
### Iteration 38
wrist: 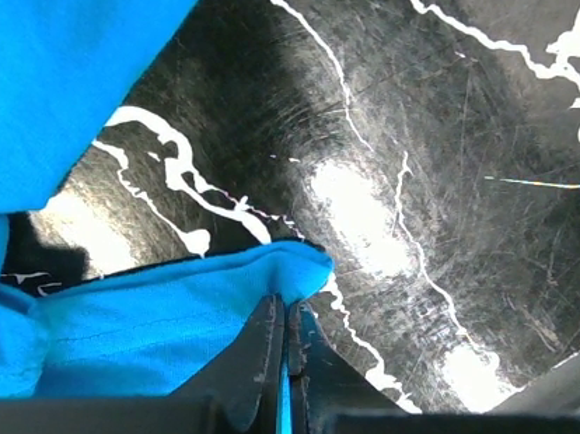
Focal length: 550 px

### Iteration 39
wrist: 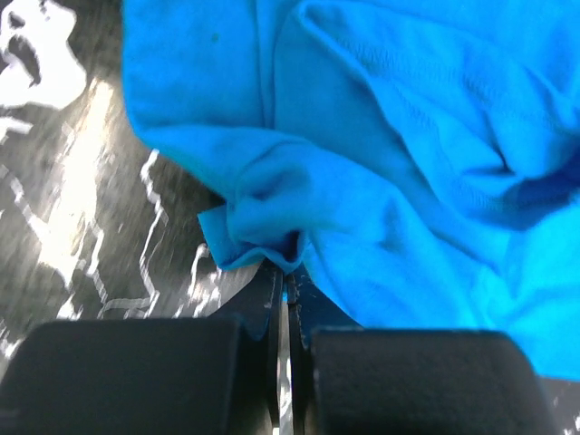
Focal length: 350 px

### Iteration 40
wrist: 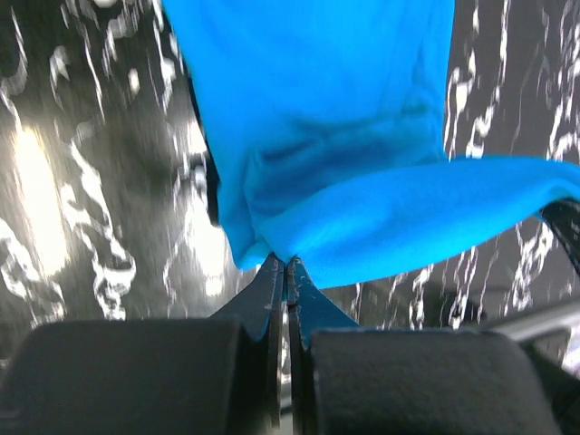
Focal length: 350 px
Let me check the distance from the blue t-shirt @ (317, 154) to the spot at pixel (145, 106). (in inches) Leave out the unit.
4.7
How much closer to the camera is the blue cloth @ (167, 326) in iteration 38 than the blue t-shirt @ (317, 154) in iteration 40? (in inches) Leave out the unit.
4.7
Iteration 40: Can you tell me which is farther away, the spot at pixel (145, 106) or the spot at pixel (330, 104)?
spot at pixel (330, 104)
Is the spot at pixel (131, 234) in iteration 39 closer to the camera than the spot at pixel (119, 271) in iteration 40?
Yes.
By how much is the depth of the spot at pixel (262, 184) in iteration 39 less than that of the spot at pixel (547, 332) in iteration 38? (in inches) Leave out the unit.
1.1
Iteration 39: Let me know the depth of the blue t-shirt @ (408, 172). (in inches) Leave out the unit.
5.9
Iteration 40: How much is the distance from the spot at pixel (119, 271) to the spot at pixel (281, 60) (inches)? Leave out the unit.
7.1
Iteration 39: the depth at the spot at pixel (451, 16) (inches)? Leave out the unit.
5.3
